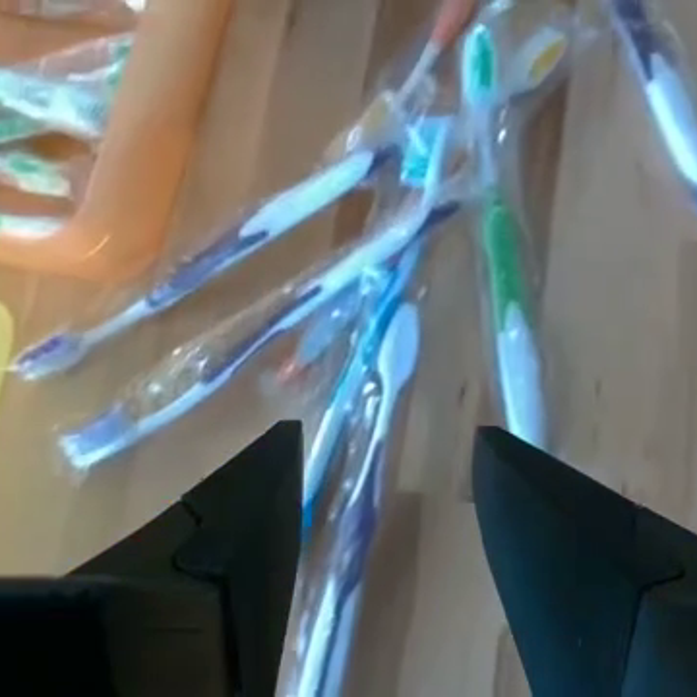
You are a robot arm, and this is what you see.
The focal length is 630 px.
i need the depth for the blue-and-white toothbrush at <330, 438>
No need to be exact. Don't use digits.
two hundred thirty-two millimetres
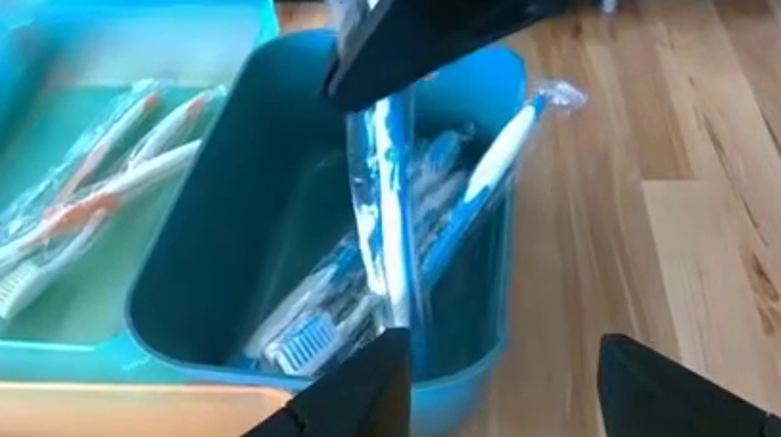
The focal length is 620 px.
i need the depth for the small dark blue bin at <246, 200>
No need to be exact. Don't use digits.
three hundred fifteen millimetres
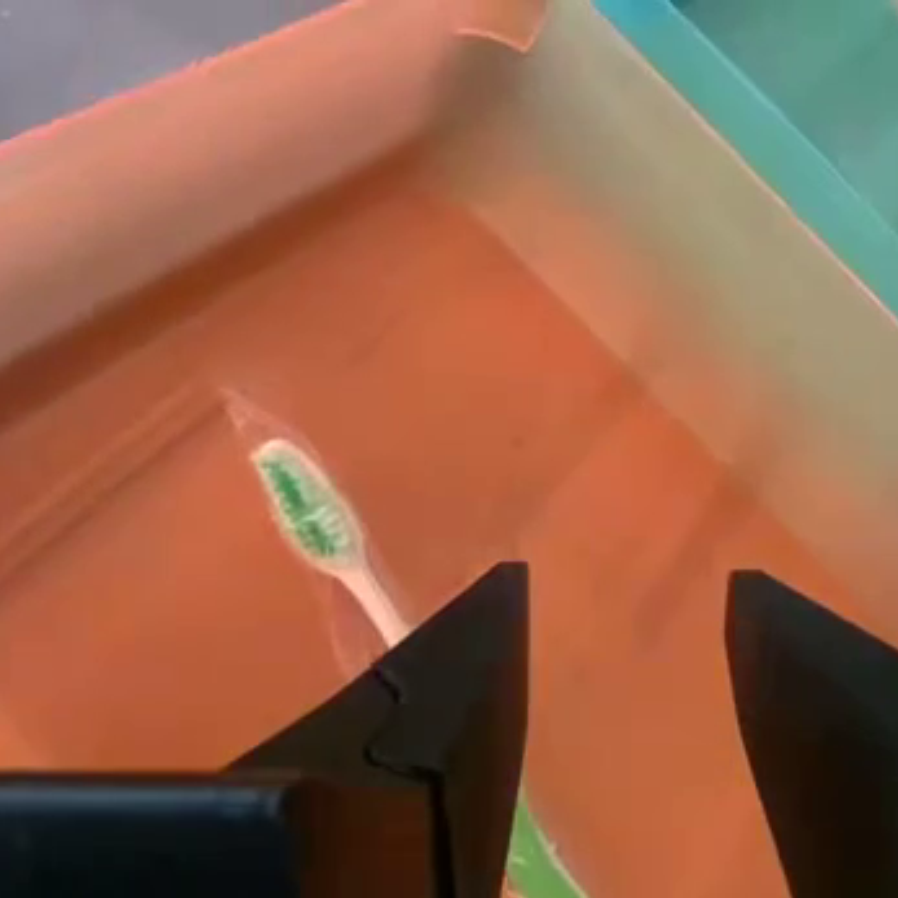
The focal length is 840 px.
i need the depth for the green-bristled toothbrush at <322, 518>
No need to be exact. Don't use digits.
one hundred eighty-five millimetres
